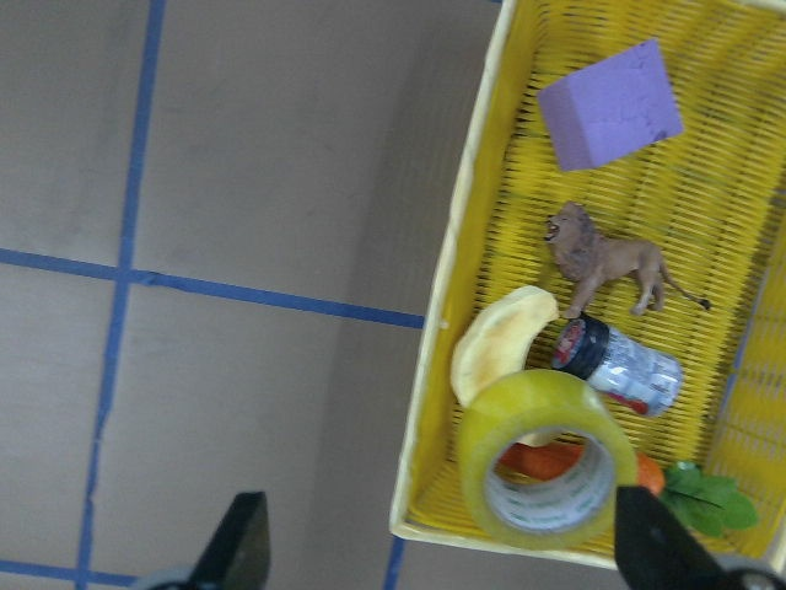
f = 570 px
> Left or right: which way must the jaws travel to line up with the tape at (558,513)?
right
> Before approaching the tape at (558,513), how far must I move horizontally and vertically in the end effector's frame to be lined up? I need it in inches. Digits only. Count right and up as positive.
[3.8, -4.4]
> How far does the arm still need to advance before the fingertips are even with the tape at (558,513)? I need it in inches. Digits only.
8.5
